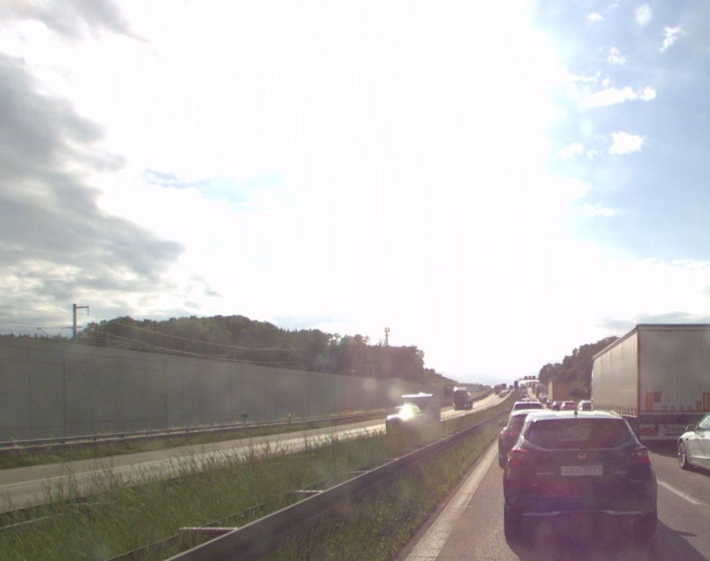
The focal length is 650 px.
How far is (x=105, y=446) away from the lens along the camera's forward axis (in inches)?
1255

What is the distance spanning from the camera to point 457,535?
7.23 meters

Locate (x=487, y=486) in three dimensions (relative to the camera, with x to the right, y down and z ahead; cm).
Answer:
(245, 374, 1160)

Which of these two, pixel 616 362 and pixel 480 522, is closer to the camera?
pixel 480 522

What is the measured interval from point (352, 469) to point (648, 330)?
567 inches

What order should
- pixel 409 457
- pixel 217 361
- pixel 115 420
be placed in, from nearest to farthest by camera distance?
pixel 409 457 → pixel 115 420 → pixel 217 361

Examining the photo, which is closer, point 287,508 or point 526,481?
point 287,508

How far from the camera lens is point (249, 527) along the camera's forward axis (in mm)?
4631

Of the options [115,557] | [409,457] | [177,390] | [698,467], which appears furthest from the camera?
[177,390]

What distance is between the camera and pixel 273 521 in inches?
199

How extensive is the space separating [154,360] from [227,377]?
34.9 feet

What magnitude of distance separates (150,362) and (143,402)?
2.69m

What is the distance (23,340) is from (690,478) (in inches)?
1351

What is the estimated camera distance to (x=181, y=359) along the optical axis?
51.6 m

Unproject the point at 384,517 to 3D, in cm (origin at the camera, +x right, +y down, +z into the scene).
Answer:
(32, 257, 707)

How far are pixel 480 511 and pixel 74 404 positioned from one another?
35685mm

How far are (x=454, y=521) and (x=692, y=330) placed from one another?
14.3m

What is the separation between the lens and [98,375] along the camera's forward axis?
4246 centimetres

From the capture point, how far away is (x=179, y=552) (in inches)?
159

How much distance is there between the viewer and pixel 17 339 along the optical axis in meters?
37.0

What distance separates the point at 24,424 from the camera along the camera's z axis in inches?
1444

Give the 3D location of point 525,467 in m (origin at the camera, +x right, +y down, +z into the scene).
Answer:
(1.86, 1.98, 6.75)

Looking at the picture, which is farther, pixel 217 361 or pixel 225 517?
pixel 217 361
